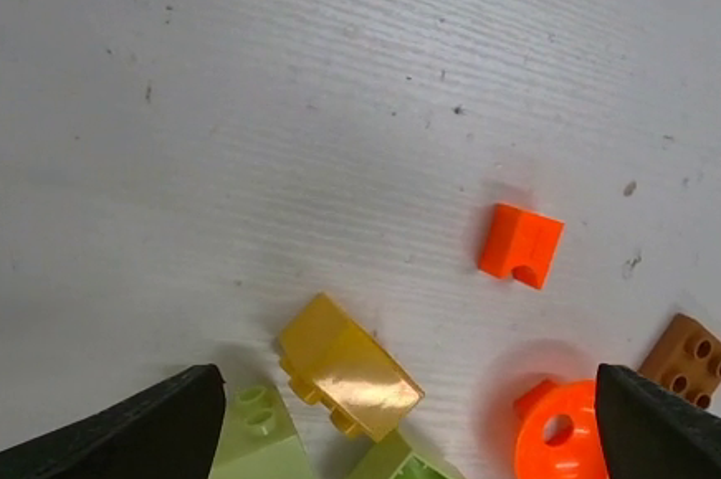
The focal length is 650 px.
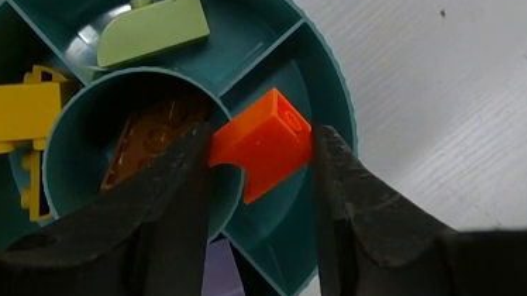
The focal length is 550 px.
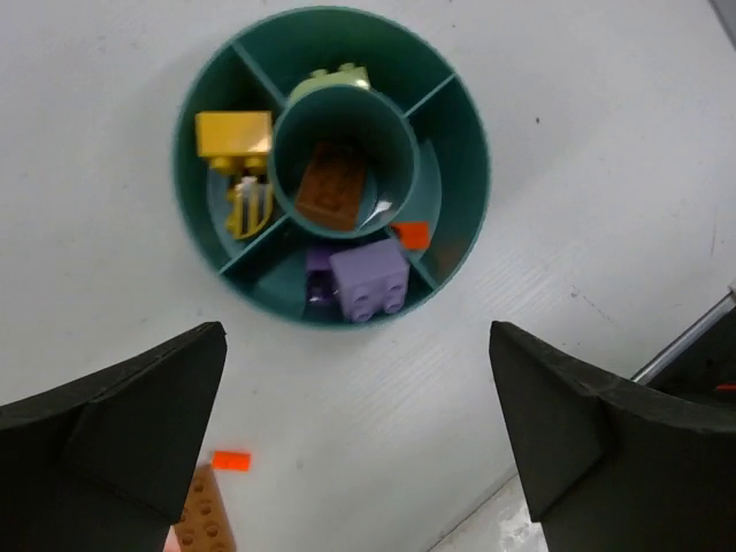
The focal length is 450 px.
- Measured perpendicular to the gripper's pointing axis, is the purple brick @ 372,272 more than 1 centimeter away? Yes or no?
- yes
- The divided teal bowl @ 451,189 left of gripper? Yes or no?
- no
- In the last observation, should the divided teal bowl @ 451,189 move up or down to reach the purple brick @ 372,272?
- down
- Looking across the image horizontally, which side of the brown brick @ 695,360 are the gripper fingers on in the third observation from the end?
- left
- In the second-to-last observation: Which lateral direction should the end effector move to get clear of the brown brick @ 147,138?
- right
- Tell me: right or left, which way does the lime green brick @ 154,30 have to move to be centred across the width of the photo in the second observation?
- right
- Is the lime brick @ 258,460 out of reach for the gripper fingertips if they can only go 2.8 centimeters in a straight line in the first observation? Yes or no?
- yes
